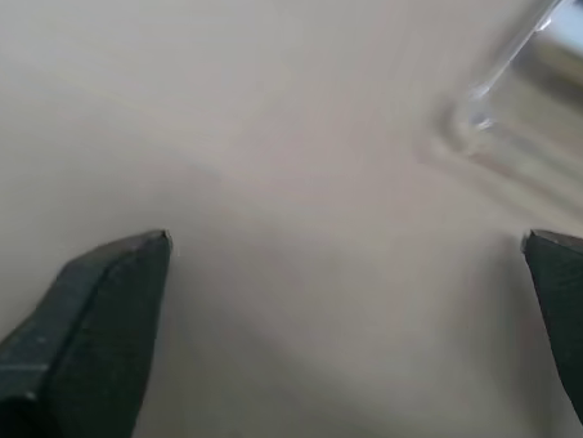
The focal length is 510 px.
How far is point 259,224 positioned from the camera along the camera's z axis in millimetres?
106

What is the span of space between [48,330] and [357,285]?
0.187 ft

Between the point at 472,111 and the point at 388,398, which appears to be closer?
the point at 388,398

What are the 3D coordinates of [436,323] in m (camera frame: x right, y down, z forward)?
(0.028, 0.020, 0.095)

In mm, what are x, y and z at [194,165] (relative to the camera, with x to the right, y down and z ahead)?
(-21, -12, 113)

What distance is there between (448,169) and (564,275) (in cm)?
3.9

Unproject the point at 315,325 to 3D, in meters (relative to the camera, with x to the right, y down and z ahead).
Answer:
(0.005, 0.020, 0.095)

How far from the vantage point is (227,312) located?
0.317 feet

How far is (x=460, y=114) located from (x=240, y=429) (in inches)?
3.36

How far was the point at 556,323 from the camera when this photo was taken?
0.269 feet

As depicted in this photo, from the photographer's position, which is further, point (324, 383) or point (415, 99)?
point (415, 99)

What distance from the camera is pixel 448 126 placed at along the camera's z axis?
119 mm

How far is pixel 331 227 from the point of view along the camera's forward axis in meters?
0.106

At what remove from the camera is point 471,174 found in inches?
4.43

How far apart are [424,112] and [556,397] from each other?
6.8 cm

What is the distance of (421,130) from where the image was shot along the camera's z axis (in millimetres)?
118

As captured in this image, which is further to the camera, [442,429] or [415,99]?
[415,99]

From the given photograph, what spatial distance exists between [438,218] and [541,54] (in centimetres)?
5.4

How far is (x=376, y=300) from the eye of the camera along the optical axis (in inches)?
3.85

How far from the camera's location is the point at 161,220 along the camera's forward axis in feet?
0.349
